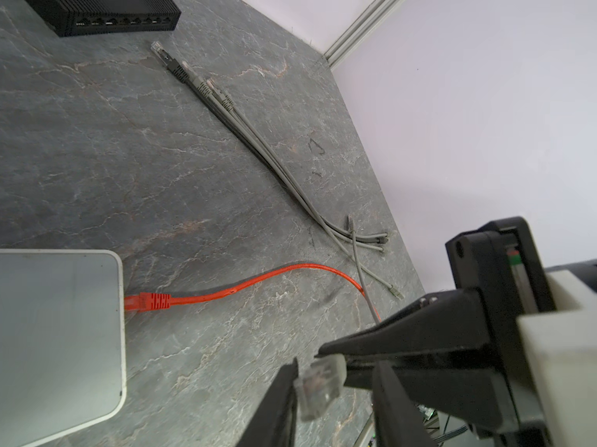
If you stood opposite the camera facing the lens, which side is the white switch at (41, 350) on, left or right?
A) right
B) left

A

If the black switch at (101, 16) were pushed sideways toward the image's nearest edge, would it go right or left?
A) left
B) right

A

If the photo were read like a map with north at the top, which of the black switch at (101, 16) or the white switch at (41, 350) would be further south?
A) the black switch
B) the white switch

B

